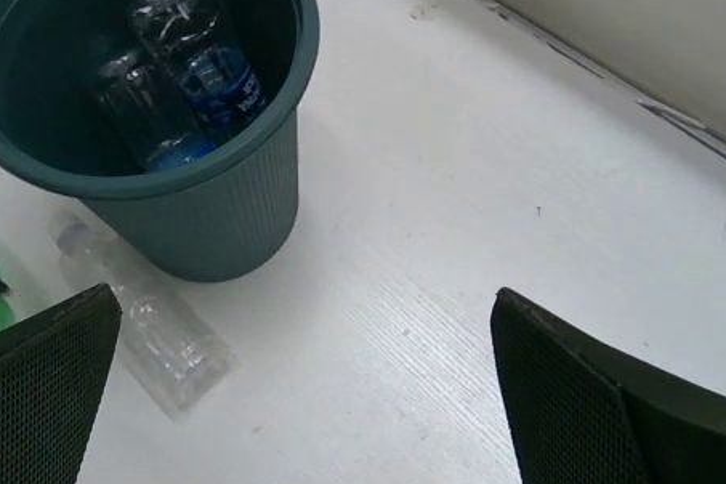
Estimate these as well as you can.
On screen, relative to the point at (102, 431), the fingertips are higher.
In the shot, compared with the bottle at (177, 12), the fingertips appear lower.
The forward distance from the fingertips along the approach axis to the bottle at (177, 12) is 32.1 centimetres.
